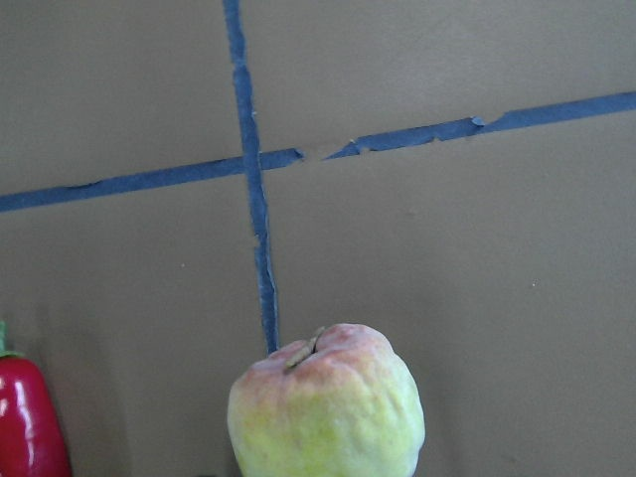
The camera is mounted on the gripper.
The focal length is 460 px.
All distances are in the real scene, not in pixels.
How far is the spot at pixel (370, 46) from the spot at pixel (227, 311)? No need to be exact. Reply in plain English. Just about 7 inches.
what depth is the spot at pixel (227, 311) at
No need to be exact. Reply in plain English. About 10 inches from the camera.
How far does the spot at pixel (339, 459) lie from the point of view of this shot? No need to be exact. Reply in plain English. 6 inches, roughly.
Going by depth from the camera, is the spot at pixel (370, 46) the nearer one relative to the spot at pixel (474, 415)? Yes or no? no
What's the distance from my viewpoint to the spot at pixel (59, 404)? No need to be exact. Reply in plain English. The spot at pixel (59, 404) sits about 9 inches away.
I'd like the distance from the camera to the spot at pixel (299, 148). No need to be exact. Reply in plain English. It's roughly 10 inches from the lens.
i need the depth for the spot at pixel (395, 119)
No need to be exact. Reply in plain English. It's about 10 inches away.
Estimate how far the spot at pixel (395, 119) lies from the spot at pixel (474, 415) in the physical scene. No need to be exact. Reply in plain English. Estimated: 6 inches.
